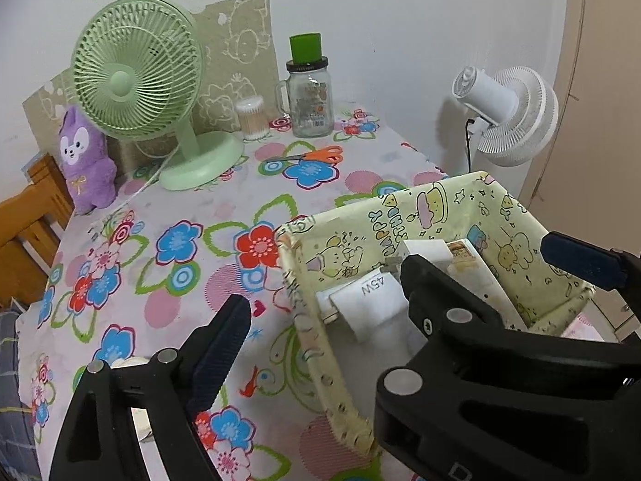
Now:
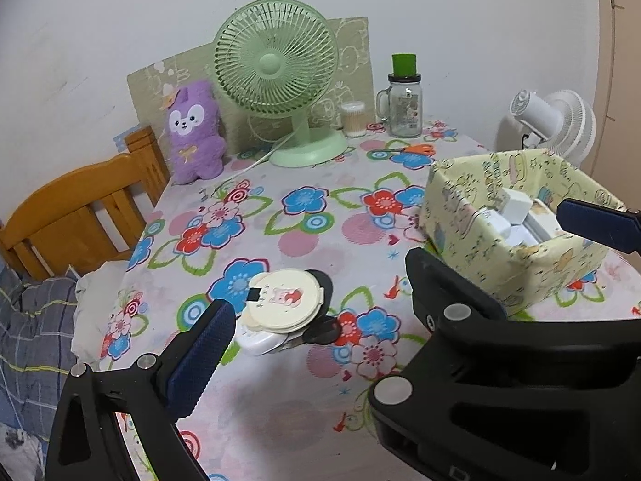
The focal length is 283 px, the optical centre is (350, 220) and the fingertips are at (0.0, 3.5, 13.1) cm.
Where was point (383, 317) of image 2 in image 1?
[237, 420]
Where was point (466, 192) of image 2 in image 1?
[346, 254]
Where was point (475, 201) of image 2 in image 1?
[363, 262]
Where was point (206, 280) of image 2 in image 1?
[89, 349]
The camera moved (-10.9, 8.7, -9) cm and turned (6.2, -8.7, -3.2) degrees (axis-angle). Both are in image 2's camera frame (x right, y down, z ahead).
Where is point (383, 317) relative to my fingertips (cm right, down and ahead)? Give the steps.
In image 1: (237, 420)
Lens distortion: too large to triangulate
Depth ≈ 26.4 cm
Right of the camera ≈ 3.2 cm
Down from the camera ≈ 9.4 cm
Offset = (right, down, depth) - fingertips = (3.2, 9.4, 26.4) - (0.0, 3.5, 13.1) = (3.2, 5.9, 13.3) cm
Between the fingers? no
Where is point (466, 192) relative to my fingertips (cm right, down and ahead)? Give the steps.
In image 1: (346, 254)
Lens distortion: small
Without the rotation = (346, 254) rotated by (-6.2, 8.7, 3.2) degrees = (387, 287)
Shift in y = 287 - 192 = 95 px
Pixels from centre = 287 - 220 = 67 px
Depth = (focal length * move down - pixels from centre * move ahead) / shift = (283 * 8.7 - 67 * (-9)) / 95 = (2462.1 - (-603)) / 95 = 3065.1 / 95 = 32.3 cm
Right of the camera ≈ 14.1 cm
Down from the camera ≈ -3.4 cm
Offset = (right, down, depth) - fingertips = (14.1, -3.4, 32.3) - (0.0, 3.5, 13.1) = (14.1, -6.9, 19.2) cm
Between the fingers? no
